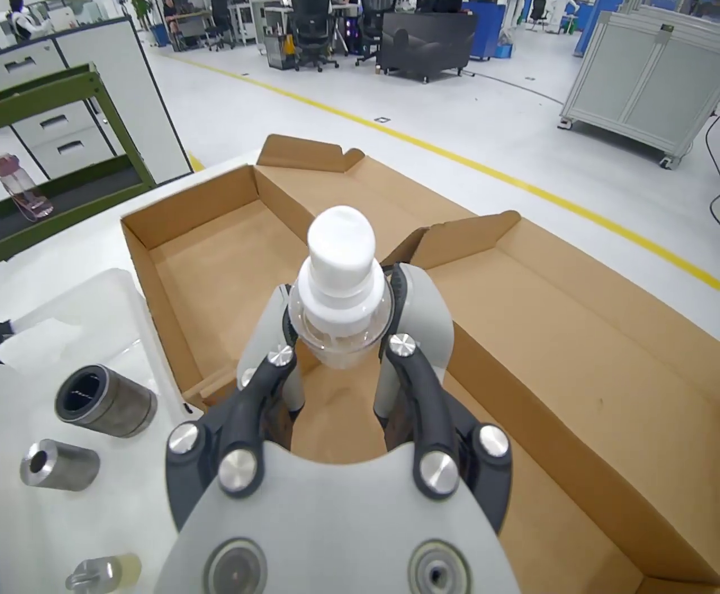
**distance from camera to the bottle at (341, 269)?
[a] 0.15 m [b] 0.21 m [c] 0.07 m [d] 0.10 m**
c

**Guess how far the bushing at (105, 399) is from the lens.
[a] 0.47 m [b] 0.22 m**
b

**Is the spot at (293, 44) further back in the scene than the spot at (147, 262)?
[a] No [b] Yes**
b

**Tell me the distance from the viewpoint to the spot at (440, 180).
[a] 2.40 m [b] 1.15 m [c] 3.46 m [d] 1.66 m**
d

